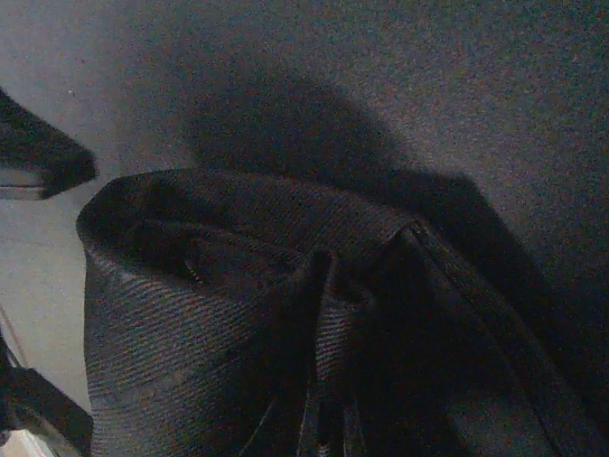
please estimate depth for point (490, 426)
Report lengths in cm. 7.6 centimetres
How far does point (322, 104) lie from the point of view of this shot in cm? 8.3 centimetres
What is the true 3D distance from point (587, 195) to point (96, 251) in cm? 7.6 centimetres
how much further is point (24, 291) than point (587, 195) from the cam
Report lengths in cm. 20.7 centimetres
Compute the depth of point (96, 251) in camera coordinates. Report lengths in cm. 7.5 centimetres
